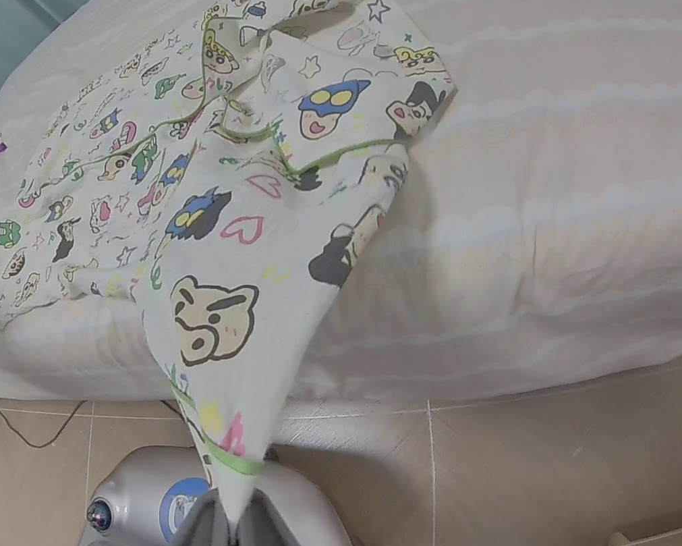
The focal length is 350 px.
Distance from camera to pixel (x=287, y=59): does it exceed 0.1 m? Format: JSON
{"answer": true}
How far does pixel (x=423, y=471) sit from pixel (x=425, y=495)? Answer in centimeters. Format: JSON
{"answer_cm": 3.7}
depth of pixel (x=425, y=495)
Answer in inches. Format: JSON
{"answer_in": 19.7}
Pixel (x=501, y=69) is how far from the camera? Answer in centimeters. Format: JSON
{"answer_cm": 24.4}
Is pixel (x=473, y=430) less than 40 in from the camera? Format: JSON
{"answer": true}
